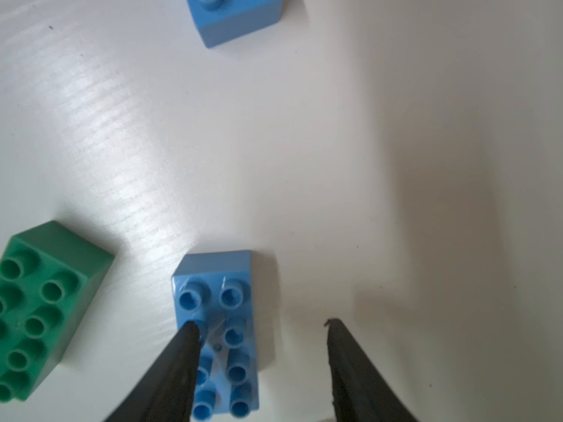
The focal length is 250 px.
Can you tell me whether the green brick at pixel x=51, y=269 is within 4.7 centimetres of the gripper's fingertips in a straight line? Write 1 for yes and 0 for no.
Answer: 0
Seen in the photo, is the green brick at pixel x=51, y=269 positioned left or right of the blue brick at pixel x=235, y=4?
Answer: left
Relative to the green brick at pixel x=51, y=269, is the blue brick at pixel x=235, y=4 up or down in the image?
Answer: up
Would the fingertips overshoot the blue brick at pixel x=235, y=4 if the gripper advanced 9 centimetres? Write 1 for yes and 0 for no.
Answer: 1
